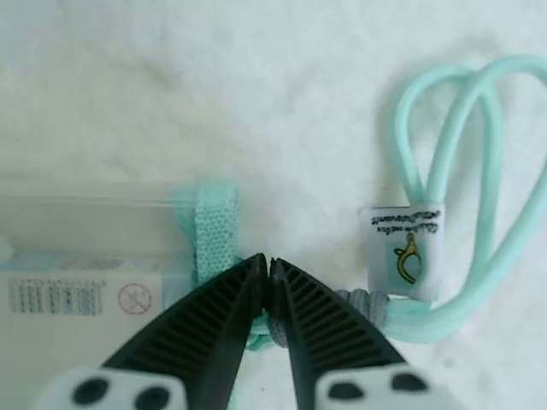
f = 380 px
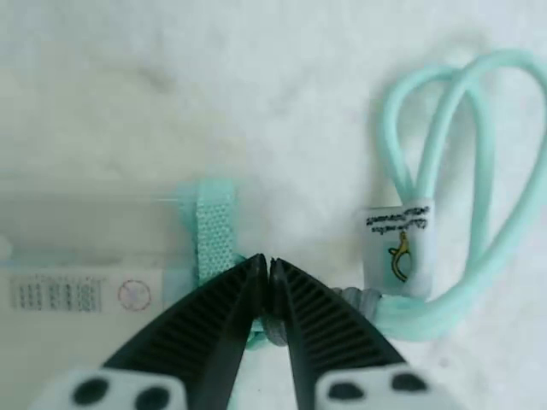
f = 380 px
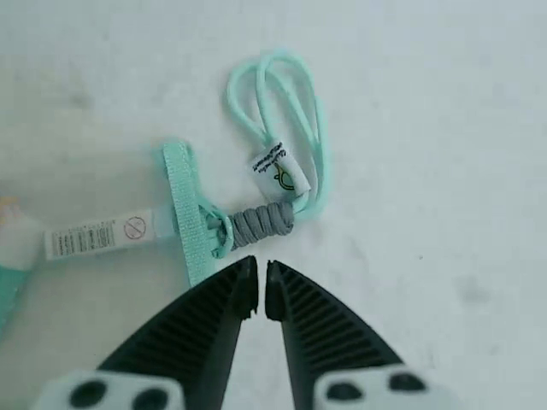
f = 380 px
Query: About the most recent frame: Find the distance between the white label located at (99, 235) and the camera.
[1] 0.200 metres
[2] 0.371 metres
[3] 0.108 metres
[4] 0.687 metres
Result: 1
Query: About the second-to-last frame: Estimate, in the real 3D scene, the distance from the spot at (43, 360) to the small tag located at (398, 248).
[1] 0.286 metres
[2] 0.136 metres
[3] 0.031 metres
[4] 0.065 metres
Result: 2
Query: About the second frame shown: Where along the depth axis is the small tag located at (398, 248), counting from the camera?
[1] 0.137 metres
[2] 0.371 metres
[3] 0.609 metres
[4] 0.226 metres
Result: 1
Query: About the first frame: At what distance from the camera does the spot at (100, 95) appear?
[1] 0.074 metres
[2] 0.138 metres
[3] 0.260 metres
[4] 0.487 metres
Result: 2
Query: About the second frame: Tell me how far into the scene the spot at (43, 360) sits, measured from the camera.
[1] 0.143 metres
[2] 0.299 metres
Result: 1
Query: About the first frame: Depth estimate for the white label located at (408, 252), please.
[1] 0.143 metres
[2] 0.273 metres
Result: 1
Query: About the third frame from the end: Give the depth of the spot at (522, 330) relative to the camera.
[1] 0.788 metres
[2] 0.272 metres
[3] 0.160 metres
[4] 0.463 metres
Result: 3
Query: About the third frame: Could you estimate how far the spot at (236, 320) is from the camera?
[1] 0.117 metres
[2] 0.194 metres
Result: 1
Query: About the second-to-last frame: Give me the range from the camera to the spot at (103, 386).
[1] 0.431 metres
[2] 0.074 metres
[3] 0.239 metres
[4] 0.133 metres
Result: 2
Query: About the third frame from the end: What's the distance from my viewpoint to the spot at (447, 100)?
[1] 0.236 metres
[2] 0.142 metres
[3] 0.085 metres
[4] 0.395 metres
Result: 2
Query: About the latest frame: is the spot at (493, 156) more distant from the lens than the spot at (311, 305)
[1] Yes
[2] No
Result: 1
